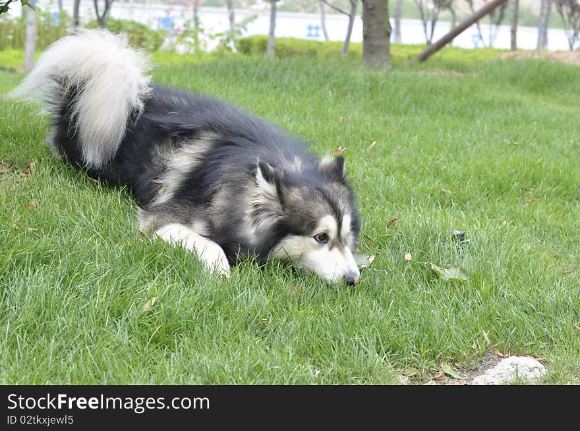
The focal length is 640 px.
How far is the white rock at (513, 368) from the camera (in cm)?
279.9
